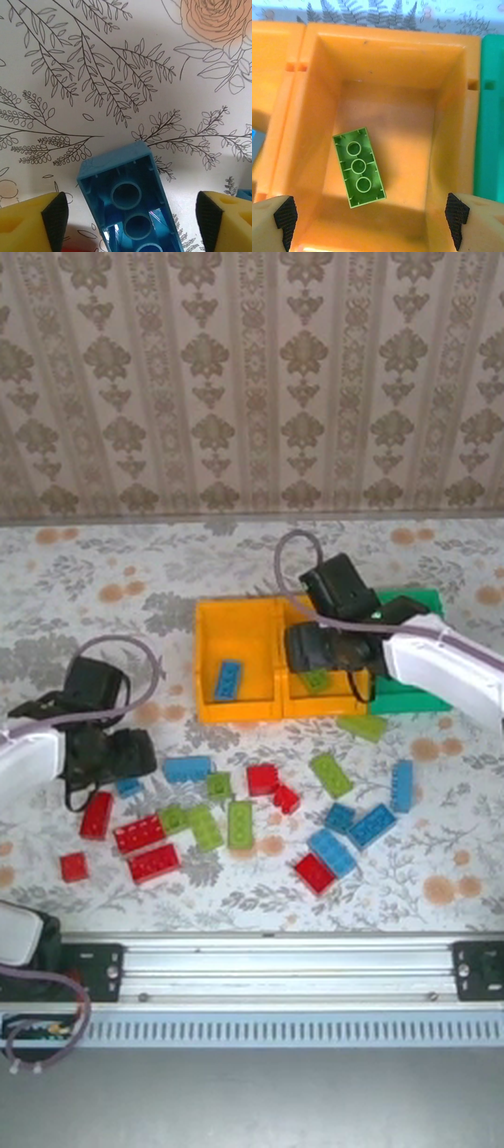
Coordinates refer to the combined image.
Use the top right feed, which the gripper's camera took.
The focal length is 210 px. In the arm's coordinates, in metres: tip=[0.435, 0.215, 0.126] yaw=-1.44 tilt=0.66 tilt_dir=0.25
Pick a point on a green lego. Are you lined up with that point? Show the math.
Green lego: pixel (359, 167)
Spot straight below the gripper: (379, 188)
Offset right in the picture ≈ -0.017 m
Offset up in the picture ≈ 0.018 m
Picture right, in the arm's axes = (cos(yaw), sin(yaw)) = (cos(-1.44), sin(-1.44)) = (0.130, -0.991)
Picture up, in the arm's axes = (-sin(yaw), cos(yaw)) = (0.991, 0.130)
Move = offset right · picture right + offset up · picture up = -0.017 · (0.130, -0.991) + 0.018 · (0.991, 0.130) = (0.016, 0.019) m
New position = tip + move = (0.435, 0.215) + (0.016, 0.019) = (0.451, 0.234) m
Distance to move = √(0.016² + 0.019²) = 0.025 m
Lined up (within 0.02 m)? 0.025 ≥ 0.02, so no
